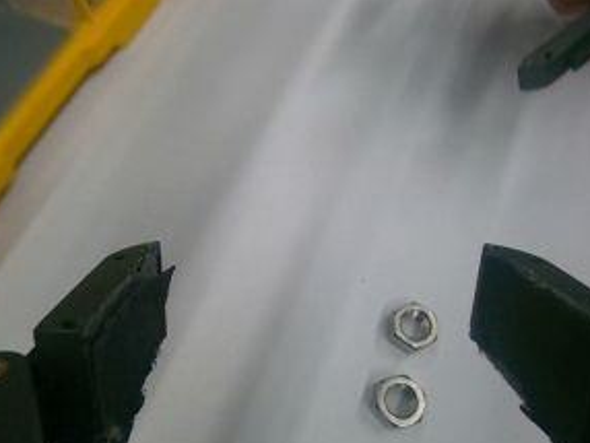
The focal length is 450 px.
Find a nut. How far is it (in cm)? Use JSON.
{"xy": [415, 314], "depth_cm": 21.5}
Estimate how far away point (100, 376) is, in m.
0.07
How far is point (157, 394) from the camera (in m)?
0.21
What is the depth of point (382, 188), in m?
0.26
